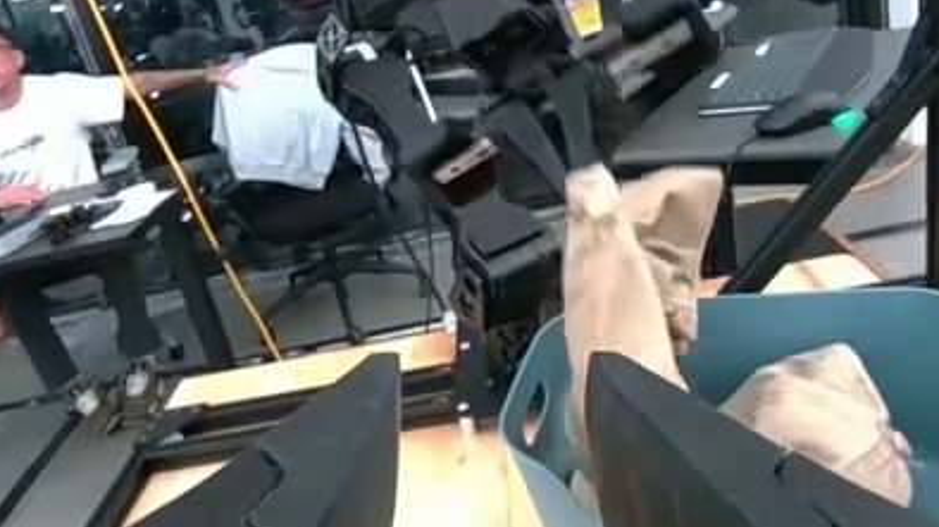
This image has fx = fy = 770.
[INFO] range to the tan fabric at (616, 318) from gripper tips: 29.0 centimeters
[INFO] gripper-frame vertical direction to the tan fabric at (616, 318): down
